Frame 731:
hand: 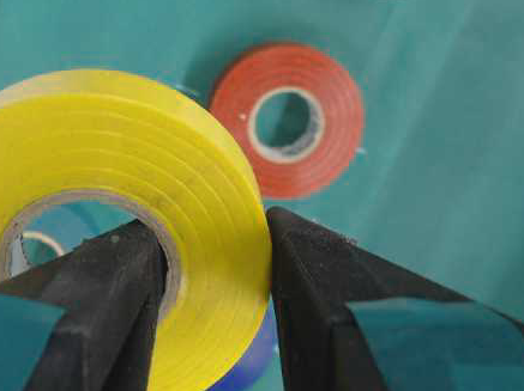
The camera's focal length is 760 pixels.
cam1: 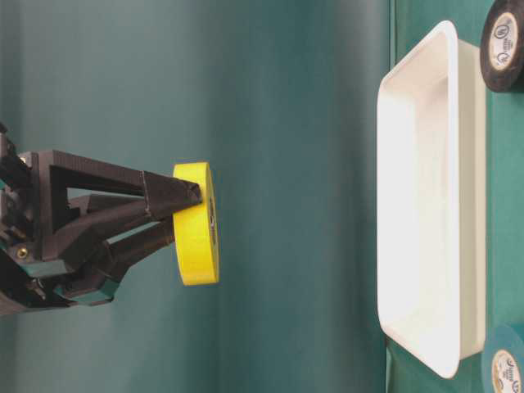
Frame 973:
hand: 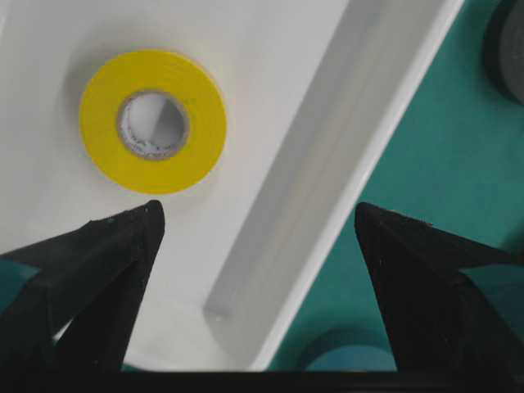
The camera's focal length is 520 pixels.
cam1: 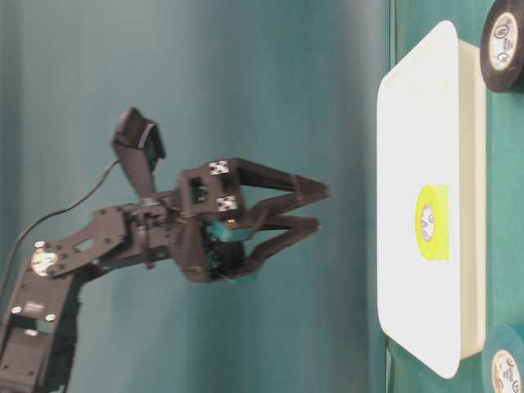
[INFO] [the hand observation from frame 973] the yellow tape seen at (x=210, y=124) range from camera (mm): 259
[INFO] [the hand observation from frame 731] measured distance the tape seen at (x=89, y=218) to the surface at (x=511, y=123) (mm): 222
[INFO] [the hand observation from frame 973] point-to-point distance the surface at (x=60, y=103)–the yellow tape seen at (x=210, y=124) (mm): 82
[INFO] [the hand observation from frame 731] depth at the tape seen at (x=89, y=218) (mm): 375
